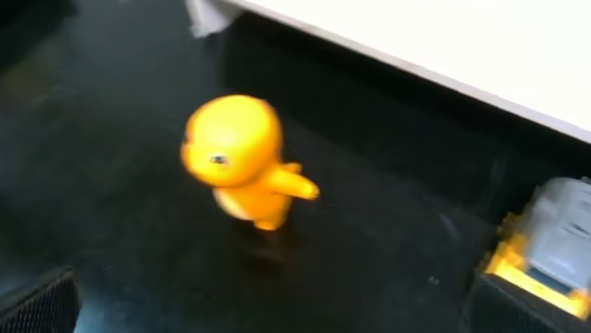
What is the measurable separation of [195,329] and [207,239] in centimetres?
8.1

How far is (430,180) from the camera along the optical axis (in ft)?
1.30

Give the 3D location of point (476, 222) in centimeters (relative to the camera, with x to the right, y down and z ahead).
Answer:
(15.5, 4.9, 37.0)

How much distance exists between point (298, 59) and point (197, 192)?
21.1cm

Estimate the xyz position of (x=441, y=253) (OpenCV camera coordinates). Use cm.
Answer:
(12.1, 7.3, 35.5)

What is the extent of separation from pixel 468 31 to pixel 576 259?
19.9cm

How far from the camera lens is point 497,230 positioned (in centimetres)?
36.4

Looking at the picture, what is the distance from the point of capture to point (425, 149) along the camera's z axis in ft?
1.36

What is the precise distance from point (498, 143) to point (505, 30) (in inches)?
4.20

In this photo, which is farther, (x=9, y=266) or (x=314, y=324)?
(x=9, y=266)

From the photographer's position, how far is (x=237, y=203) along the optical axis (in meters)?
0.31

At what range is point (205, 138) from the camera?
26.8 centimetres

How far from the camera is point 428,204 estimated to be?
381mm

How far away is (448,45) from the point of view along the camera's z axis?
35.9cm

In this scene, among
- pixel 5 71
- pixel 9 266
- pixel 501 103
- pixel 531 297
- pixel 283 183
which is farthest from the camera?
pixel 5 71

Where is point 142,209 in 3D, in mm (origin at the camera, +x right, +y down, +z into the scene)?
(-152, 43, 386)

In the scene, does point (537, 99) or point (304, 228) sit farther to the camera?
point (304, 228)

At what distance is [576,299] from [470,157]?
0.16m

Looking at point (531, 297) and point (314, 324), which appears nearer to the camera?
point (531, 297)

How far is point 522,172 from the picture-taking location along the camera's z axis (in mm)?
397

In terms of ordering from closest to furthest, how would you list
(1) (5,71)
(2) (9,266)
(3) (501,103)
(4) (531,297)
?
(4) (531,297), (3) (501,103), (2) (9,266), (1) (5,71)

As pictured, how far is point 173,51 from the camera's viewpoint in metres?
0.52

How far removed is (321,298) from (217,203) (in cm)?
13.2
